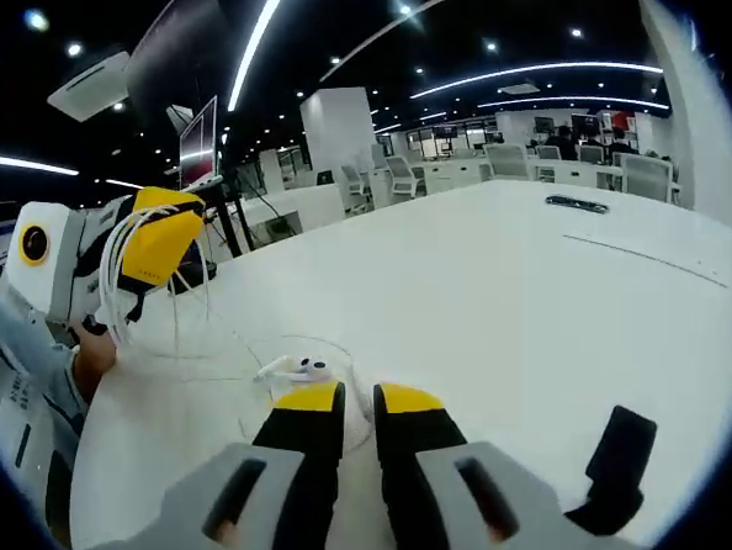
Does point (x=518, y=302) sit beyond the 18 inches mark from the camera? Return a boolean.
false
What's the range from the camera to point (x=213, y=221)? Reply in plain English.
From the lens, point (x=213, y=221) is about 62.9 inches away.
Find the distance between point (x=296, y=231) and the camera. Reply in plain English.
In camera coordinates, point (x=296, y=231) has a depth of 79.5 inches.
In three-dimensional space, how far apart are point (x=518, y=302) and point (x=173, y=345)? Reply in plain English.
The real-world distance between point (x=518, y=302) and point (x=173, y=345) is approximately 12.9 inches.
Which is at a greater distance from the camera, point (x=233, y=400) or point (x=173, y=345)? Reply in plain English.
Given point (x=233, y=400) and point (x=173, y=345), the farther one from the lens is point (x=173, y=345).
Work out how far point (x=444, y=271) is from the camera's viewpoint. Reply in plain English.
From the viewpoint of this photo, point (x=444, y=271) is 10.2 inches away.
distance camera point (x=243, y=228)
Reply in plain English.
Measured from the camera, point (x=243, y=228) is 58.3 inches away.
